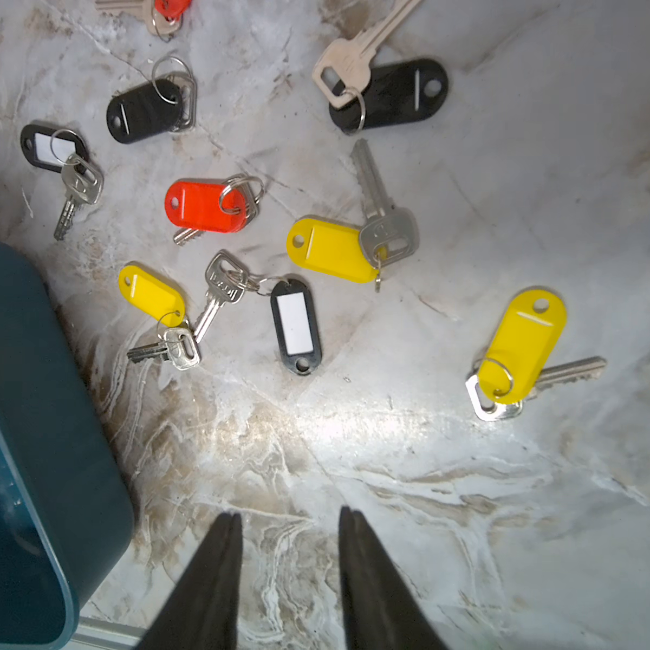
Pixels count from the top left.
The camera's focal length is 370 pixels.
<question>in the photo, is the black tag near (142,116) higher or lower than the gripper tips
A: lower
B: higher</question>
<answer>B</answer>
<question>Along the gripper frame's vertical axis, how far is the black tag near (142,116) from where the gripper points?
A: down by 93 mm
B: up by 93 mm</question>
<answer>B</answer>
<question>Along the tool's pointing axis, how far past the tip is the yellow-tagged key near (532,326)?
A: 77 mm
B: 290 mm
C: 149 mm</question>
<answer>A</answer>
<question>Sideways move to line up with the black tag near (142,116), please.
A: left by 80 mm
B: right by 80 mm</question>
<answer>A</answer>
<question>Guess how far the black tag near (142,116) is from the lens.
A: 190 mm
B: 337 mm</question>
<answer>A</answer>
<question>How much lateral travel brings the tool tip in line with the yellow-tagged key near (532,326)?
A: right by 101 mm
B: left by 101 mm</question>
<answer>A</answer>
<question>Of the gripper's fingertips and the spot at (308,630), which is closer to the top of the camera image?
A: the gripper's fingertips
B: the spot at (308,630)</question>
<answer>A</answer>
